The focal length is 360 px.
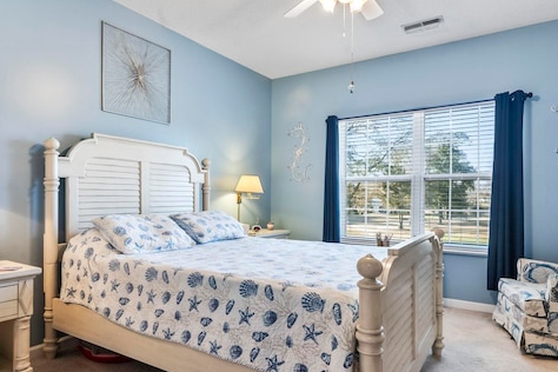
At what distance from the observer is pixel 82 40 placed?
9.11 ft

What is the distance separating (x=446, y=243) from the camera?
3.96m

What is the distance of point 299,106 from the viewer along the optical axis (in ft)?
16.0

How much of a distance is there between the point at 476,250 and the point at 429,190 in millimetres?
766

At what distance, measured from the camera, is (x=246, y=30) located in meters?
3.56

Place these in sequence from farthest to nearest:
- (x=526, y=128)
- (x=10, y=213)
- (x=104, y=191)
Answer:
(x=526, y=128)
(x=104, y=191)
(x=10, y=213)

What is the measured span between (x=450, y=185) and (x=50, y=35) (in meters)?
3.91

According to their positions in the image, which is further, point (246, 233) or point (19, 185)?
point (246, 233)

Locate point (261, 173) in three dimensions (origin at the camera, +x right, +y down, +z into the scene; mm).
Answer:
(-239, -158, 4863)

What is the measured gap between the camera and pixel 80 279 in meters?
2.27

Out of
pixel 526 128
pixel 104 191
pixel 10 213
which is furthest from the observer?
pixel 526 128

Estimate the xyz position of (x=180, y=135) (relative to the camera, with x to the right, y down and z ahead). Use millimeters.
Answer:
(-1004, -503, 3643)

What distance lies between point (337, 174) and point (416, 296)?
2568 mm

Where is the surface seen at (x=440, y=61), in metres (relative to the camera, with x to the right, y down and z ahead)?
(1.70, -1.30, 4.01)

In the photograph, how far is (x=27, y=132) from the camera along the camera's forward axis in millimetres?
2416

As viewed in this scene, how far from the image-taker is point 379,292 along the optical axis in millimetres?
1331

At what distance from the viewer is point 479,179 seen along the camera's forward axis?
3.86m

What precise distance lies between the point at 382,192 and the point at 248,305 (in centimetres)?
311

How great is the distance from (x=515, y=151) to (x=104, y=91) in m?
3.72

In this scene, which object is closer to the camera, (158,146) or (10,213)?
(10,213)

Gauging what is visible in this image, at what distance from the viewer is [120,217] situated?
2525mm

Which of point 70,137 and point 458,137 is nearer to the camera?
point 70,137

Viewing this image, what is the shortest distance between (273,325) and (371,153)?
329 cm
